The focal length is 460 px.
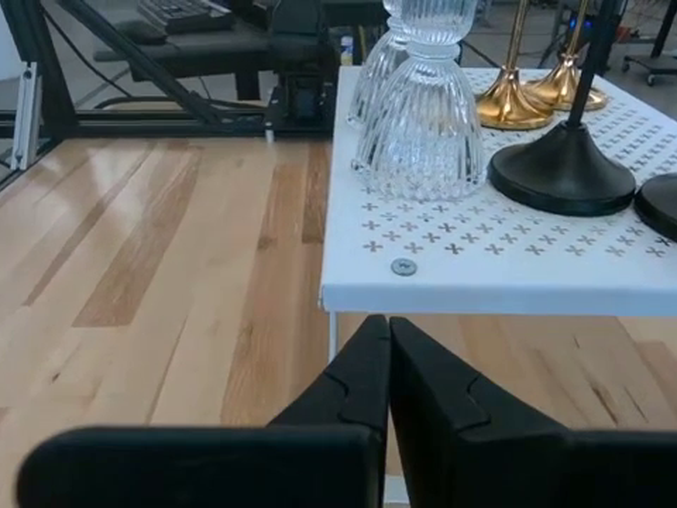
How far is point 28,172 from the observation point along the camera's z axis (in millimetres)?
596

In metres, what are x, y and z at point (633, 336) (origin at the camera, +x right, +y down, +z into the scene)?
(0.236, 0.066, 0.358)

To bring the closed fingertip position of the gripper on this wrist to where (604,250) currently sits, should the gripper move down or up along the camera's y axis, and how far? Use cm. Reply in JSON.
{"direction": "up", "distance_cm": 2.1}

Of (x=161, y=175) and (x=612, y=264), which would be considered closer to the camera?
(x=612, y=264)

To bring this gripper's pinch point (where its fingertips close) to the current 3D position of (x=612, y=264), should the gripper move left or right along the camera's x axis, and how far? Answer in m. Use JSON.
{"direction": "right", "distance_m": 0.092}

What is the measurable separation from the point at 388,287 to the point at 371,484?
0.13 m

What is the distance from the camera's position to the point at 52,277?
1.366 ft

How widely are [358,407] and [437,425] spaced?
0.038 ft

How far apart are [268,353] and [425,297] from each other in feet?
0.67

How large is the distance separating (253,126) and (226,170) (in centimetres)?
12.1

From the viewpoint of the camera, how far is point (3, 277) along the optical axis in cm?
41.6

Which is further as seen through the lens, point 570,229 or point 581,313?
point 570,229

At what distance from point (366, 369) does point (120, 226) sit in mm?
477

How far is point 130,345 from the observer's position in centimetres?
34.9

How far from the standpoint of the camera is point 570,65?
0.35m

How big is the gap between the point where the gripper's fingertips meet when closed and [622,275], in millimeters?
110

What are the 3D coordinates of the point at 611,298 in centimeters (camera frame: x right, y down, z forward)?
(9.9, 1.6, 16.3)

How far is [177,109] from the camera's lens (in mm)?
742

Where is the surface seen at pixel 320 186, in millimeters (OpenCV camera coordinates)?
(-21, -82, 563)

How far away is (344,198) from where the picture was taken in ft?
0.70

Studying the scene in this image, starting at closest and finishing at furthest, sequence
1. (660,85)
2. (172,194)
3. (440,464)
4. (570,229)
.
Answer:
(440,464) < (570,229) < (172,194) < (660,85)

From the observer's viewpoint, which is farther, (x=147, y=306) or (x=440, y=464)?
(x=147, y=306)

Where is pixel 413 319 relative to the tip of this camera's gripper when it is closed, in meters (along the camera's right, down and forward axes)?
(0.049, 0.034, 0.265)

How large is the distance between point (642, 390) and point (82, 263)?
0.48 metres

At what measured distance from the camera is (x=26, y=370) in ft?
1.07

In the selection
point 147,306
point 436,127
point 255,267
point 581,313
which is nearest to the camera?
point 581,313

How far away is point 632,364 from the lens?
334mm
